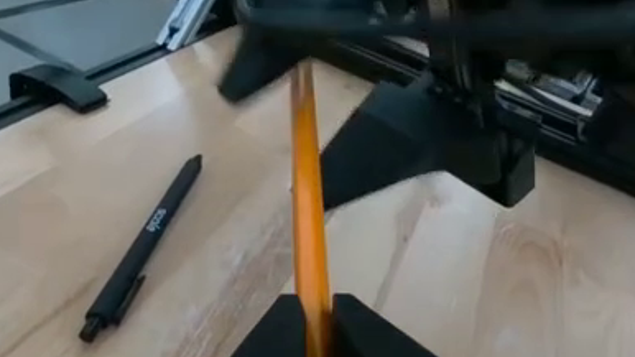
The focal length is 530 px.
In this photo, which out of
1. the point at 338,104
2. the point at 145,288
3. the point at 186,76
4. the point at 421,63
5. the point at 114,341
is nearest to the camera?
the point at 114,341

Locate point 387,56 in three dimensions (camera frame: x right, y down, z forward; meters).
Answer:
(0.063, -0.112, 0.516)

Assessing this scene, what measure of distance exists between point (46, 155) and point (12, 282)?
0.095 m

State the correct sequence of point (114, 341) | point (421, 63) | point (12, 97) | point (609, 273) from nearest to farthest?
point (114, 341) < point (12, 97) < point (609, 273) < point (421, 63)

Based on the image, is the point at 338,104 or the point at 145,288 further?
the point at 338,104

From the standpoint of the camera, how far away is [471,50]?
194 mm

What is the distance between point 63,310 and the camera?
204 mm

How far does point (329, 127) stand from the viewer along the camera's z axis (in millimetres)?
410

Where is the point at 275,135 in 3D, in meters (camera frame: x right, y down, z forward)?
(-0.030, -0.029, 0.374)

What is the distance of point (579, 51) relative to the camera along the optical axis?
178 millimetres

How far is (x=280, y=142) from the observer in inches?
14.56

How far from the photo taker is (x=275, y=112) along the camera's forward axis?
40.4 cm

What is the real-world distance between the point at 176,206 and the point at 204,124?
10.3 cm

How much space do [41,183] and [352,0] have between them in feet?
0.640

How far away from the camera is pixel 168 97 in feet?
1.229

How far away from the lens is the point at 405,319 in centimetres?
26.4

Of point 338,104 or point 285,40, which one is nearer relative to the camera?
point 285,40

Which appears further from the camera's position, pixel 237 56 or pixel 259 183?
pixel 259 183

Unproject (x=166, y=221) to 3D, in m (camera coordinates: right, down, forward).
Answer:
(-0.075, 0.021, 0.258)

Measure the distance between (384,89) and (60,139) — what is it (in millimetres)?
190

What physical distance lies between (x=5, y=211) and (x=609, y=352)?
319mm

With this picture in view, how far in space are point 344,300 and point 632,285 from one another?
1.069 ft

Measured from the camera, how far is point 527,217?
38.9cm
